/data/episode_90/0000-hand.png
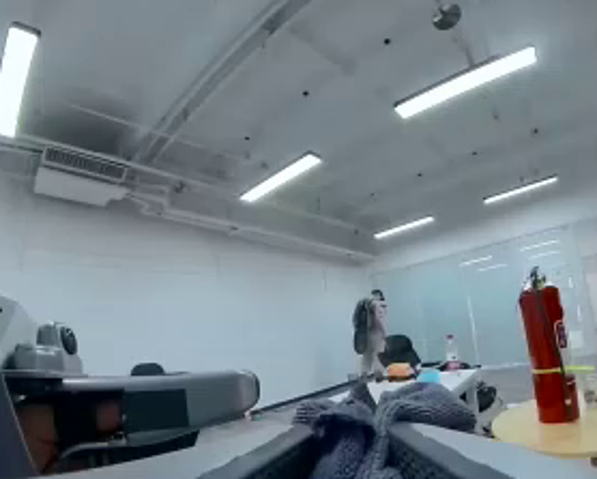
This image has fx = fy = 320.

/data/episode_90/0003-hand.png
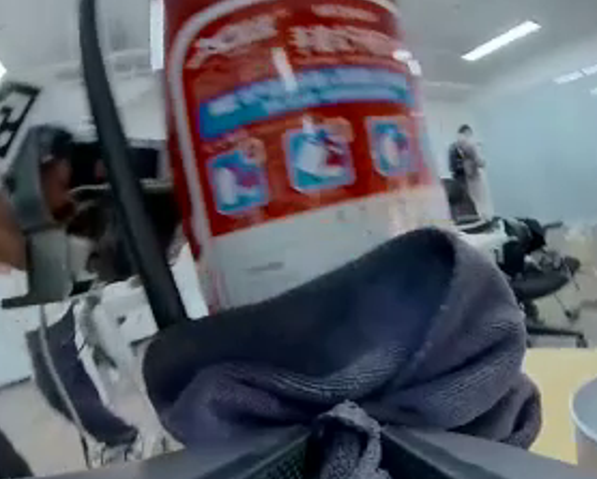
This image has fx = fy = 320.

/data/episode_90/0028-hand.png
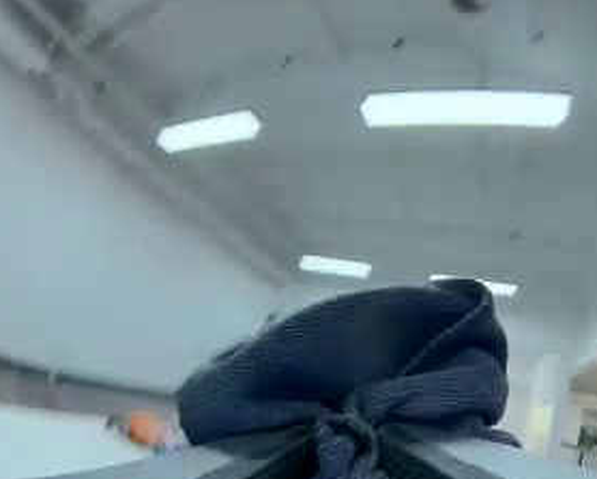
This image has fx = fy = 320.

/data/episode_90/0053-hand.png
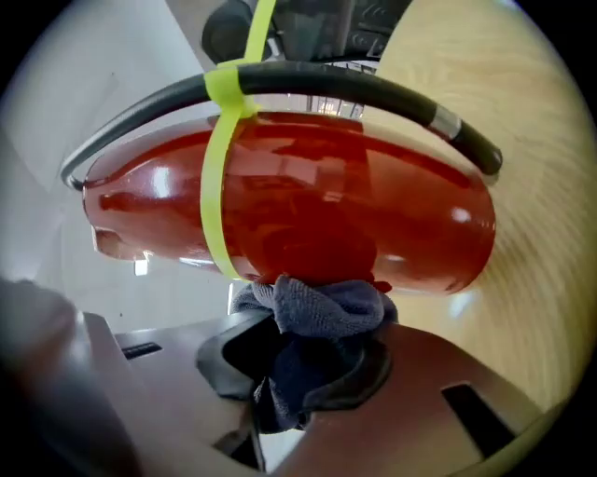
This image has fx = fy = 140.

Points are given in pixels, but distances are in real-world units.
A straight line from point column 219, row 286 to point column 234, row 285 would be 0.70 meters long.
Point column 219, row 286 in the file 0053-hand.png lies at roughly 5.10 meters from the camera.
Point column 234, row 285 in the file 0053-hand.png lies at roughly 5.65 meters from the camera.
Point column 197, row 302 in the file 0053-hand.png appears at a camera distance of 3.76 meters.
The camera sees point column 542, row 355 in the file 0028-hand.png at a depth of 4.10 meters.
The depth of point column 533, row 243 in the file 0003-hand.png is 1.33 meters.
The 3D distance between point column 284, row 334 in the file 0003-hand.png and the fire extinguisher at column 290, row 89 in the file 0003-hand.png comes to 0.08 meters.
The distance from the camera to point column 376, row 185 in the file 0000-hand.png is 6.08 meters.
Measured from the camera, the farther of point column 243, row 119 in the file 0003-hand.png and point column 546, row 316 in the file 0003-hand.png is point column 546, row 316 in the file 0003-hand.png.
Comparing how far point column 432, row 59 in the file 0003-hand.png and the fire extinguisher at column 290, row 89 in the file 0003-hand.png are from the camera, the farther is point column 432, row 59 in the file 0003-hand.png.
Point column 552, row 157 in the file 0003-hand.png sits 4.23 meters from the camera.
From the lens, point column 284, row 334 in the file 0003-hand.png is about 0.10 meters away.
